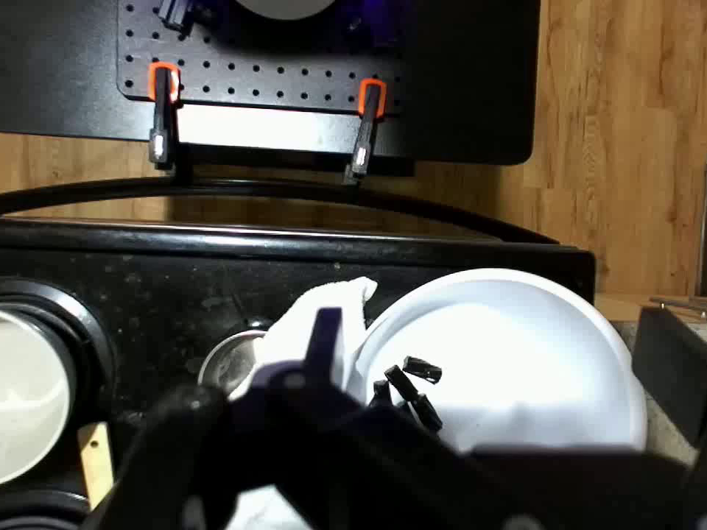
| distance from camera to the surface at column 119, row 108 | 58.6 cm |
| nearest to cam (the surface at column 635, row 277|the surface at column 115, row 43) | the surface at column 115, row 43 |
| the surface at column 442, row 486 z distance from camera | 7.7 cm |
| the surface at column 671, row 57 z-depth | 166.0 cm |
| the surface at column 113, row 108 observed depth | 58.5 cm |
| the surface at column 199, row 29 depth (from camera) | 57.2 cm |
